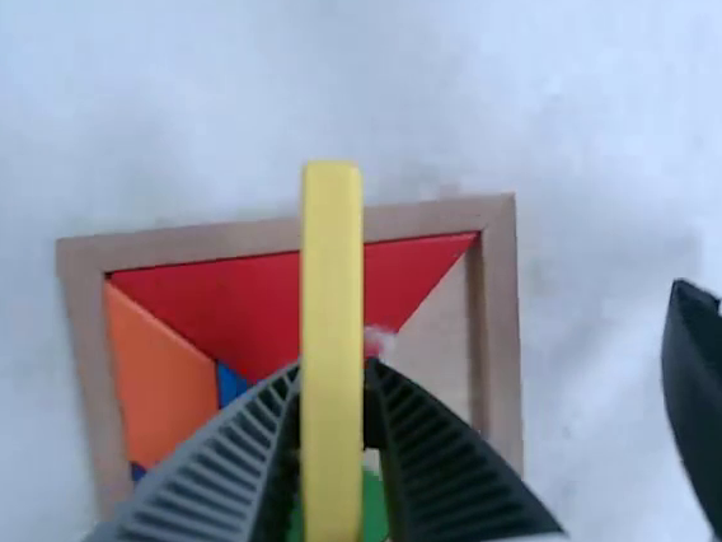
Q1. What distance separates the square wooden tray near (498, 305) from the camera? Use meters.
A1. The camera is 0.167m from the square wooden tray near (498, 305).

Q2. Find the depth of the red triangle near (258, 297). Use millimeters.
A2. Looks like 158mm.

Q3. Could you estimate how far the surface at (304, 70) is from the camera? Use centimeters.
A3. 15.8cm.

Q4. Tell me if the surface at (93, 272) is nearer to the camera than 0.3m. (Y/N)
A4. Y.

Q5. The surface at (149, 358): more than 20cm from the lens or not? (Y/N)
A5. N.

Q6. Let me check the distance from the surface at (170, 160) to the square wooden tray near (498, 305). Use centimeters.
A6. Approximately 10.1cm.

